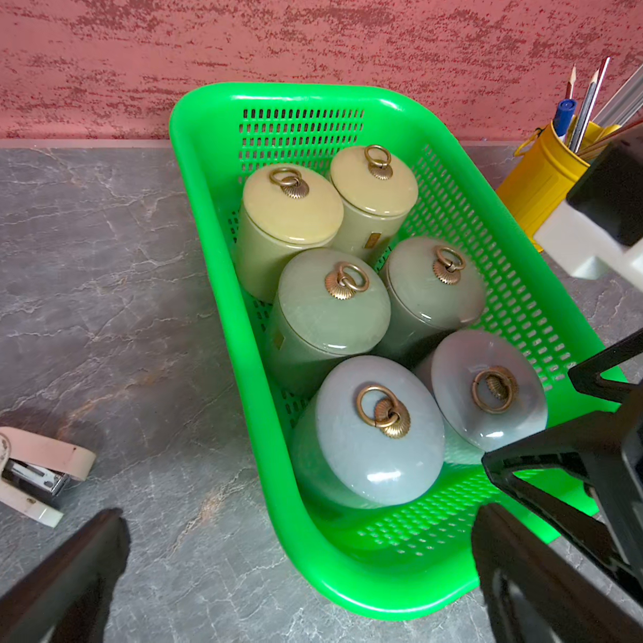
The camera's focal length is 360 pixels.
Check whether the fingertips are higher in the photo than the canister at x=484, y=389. no
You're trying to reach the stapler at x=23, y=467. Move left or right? left
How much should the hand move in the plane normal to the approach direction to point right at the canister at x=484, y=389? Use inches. right: 4.6 inches, then down: 2.1 inches
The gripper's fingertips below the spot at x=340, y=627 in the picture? no
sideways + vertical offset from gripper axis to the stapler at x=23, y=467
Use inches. left: 6.6 inches, then down: 3.4 inches
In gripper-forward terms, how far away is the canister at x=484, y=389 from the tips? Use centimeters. 12.4 centimeters
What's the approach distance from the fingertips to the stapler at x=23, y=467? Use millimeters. 96 millimeters
